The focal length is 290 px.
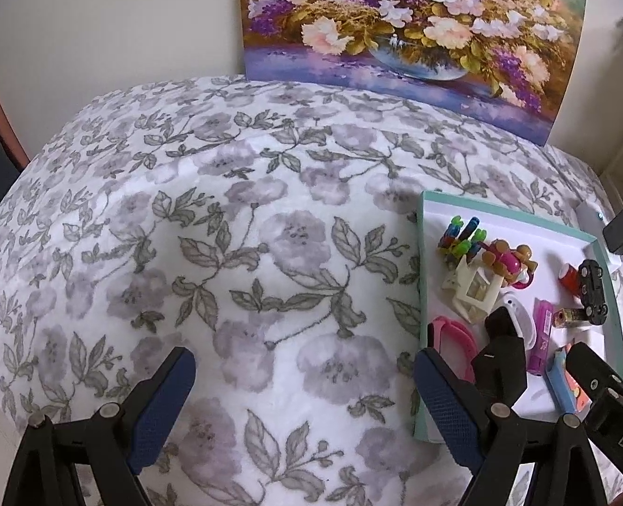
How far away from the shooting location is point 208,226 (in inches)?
11.25

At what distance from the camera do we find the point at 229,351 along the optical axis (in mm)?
218

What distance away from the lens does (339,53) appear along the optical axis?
404 mm

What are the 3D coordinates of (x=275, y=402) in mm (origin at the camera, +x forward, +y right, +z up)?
(197, -27, -114)

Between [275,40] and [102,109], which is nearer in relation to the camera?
[275,40]

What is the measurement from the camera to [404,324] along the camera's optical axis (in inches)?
9.10

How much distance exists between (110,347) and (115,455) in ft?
0.732

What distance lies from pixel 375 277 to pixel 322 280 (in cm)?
4.8

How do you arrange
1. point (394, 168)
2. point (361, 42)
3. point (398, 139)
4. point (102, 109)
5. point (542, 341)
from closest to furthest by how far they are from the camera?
point (542, 341) < point (394, 168) < point (398, 139) < point (361, 42) < point (102, 109)

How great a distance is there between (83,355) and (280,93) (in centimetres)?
47.2

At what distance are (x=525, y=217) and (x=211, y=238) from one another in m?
0.351

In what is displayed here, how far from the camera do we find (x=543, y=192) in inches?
12.63

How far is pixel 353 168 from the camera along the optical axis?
12.73 inches

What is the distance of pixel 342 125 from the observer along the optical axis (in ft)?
1.158

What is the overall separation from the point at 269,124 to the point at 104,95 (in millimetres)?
567

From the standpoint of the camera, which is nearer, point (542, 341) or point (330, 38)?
point (542, 341)

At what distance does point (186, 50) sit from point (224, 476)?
0.719m

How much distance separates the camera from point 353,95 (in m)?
0.431

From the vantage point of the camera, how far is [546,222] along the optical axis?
0.262 meters

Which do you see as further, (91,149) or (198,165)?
(91,149)

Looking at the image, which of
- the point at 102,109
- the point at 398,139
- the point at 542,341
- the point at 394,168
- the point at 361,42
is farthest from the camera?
the point at 102,109

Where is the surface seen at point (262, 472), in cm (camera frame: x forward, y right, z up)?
(16.6, -3.5, -16.3)

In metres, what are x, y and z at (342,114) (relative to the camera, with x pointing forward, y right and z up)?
(0.394, 0.047, 0.207)
